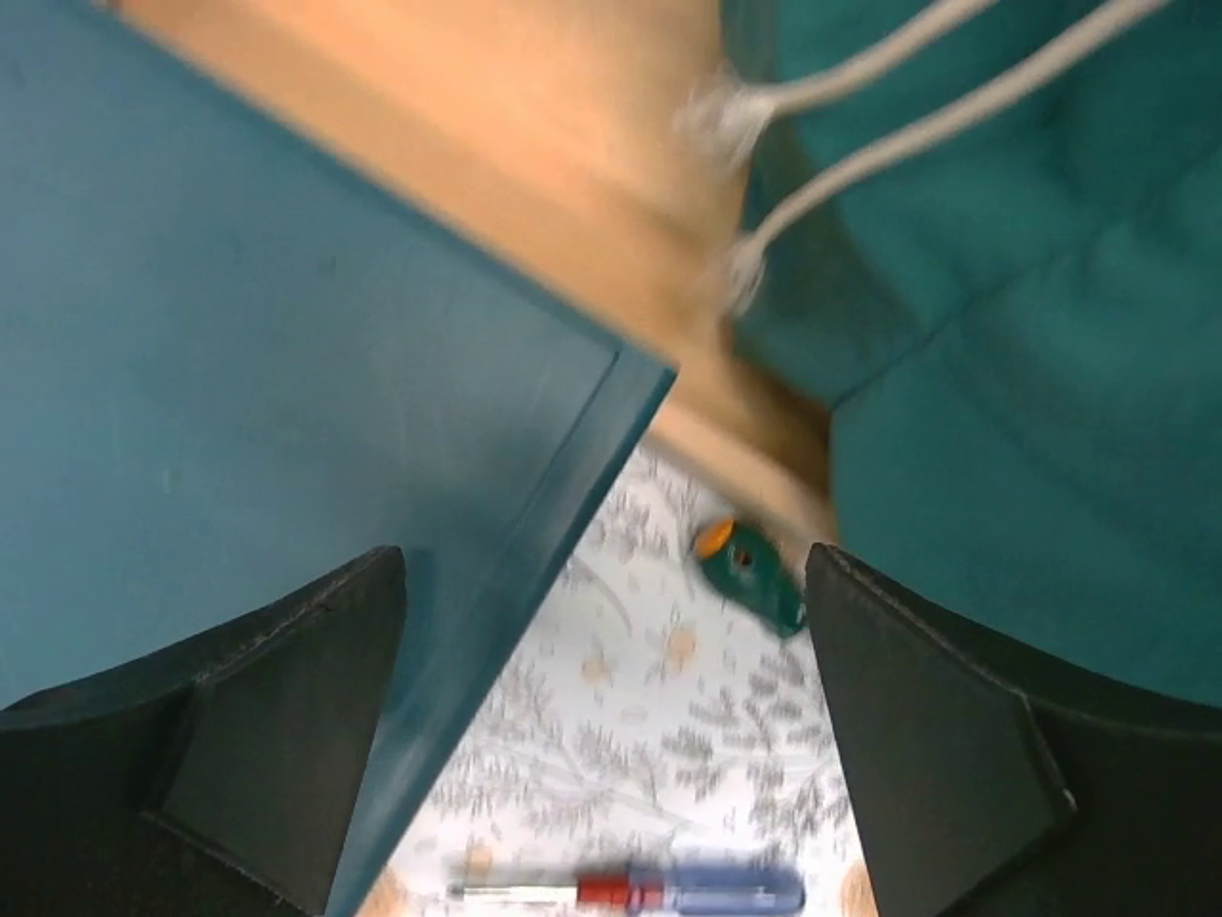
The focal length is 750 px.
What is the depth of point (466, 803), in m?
0.33
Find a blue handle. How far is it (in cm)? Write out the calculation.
Pixel: (711, 889)
Opposite edges: (665, 890), (804, 890)
Span in the image = 804 - 665 = 139 px
True span ≈ 6.4 cm
Depth = focal length · true span / span in the image = 750 · 6.4 / 139 = 34.5 cm
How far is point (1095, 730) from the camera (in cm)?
6.1
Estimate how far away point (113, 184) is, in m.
0.17
